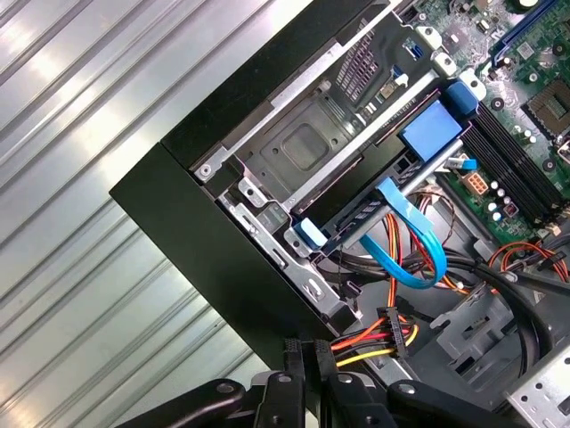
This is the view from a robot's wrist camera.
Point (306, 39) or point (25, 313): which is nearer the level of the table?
point (25, 313)
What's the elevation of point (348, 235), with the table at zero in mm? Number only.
146
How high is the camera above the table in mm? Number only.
339
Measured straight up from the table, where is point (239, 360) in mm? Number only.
0
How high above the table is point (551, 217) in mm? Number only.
27
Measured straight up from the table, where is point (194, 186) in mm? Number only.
172
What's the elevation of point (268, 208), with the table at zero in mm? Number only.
154
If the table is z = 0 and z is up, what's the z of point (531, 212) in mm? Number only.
19
